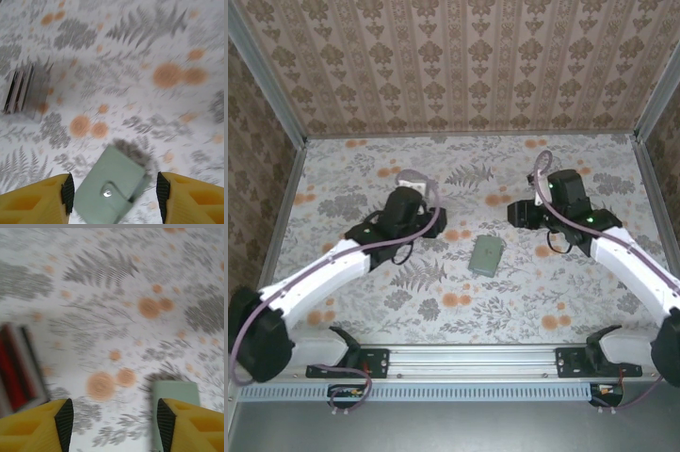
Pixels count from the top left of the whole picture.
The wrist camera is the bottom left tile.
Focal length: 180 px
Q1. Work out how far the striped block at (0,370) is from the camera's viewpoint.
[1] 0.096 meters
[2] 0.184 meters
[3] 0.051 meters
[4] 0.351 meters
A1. 2

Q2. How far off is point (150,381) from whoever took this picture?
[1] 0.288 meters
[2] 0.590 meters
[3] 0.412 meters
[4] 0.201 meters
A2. 1

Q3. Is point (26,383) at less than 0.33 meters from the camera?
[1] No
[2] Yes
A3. 2

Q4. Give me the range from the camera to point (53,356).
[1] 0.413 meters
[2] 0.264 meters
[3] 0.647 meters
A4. 2

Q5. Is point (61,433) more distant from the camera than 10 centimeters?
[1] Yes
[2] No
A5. 2

